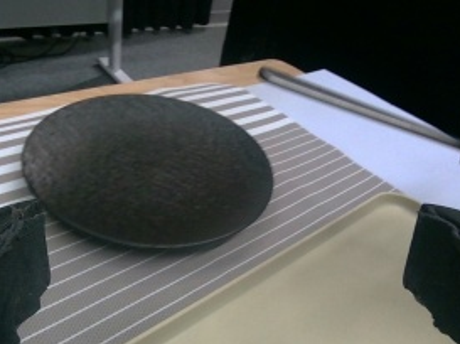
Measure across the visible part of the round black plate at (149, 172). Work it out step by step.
Physical span ≈ 20.1 cm
Opposite edges: (24, 171), (270, 171)
Span in pixels = 270 - 24 = 246 px
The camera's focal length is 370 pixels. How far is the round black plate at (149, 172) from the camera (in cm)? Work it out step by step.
Distance = focal length × physical span / span in pixels = 370 × 20.1 / 246 = 30.2 cm
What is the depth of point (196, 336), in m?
0.22
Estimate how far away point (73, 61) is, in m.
1.85
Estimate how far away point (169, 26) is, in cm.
241.7
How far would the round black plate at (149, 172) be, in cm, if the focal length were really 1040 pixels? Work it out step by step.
Distance = focal length × physical span / span in pixels = 1040 × 20.1 / 246 = 85.0 cm
